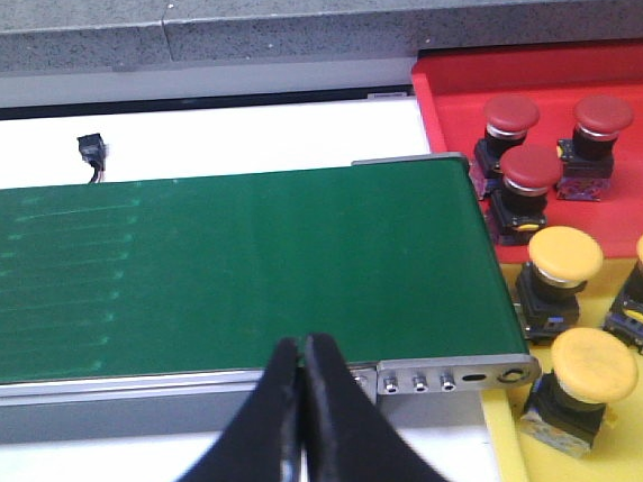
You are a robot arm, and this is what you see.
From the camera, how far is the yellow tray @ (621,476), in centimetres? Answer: about 29.6cm
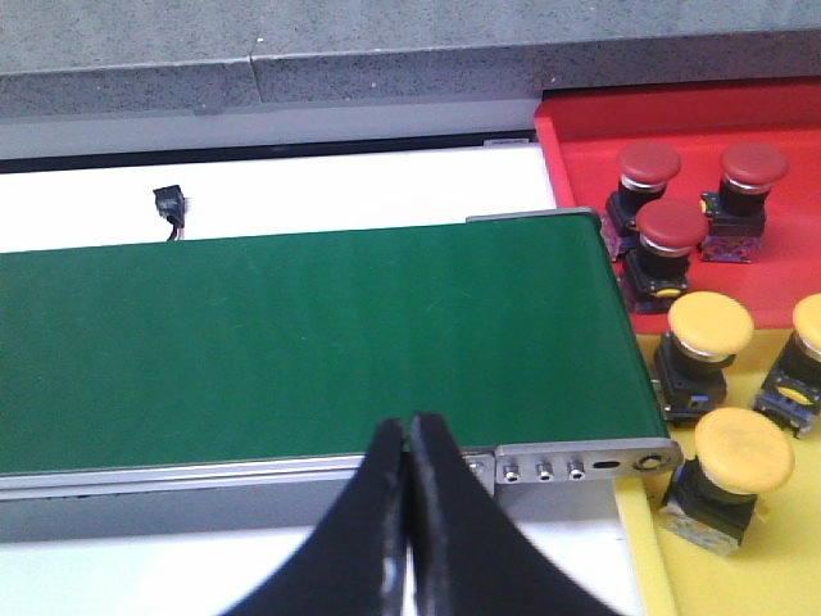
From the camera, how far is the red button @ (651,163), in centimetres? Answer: about 39.1cm
